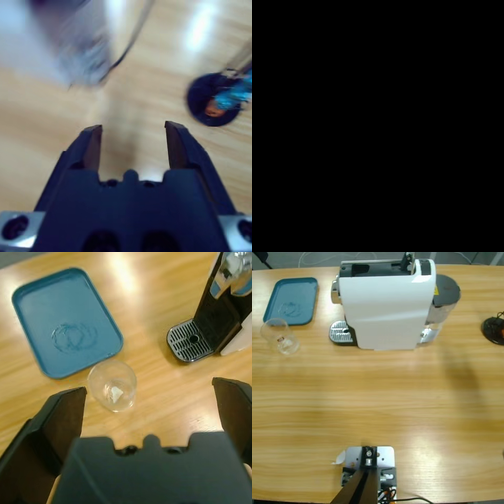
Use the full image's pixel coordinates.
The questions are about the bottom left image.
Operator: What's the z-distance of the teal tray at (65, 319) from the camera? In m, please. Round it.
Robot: around 0.36 metres
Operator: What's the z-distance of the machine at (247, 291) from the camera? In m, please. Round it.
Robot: around 0.21 metres
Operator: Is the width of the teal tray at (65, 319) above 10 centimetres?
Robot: yes
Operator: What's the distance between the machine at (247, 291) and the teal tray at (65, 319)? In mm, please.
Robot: around 335 millimetres
